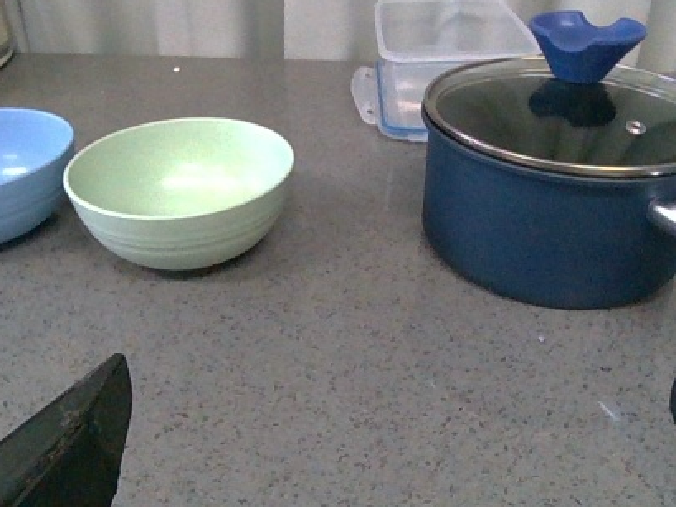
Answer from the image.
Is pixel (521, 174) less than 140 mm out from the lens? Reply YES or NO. NO
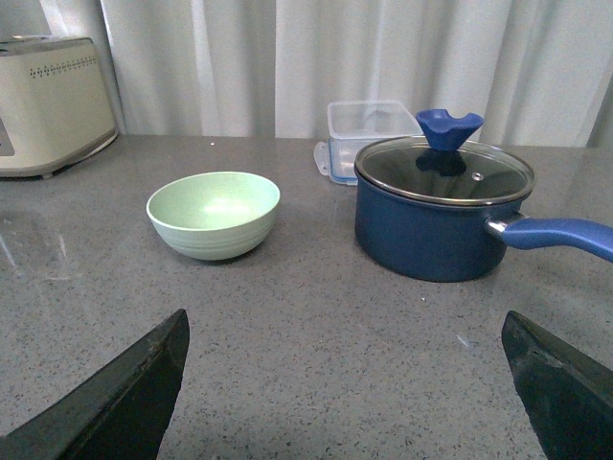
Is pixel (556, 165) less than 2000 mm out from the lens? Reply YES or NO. YES
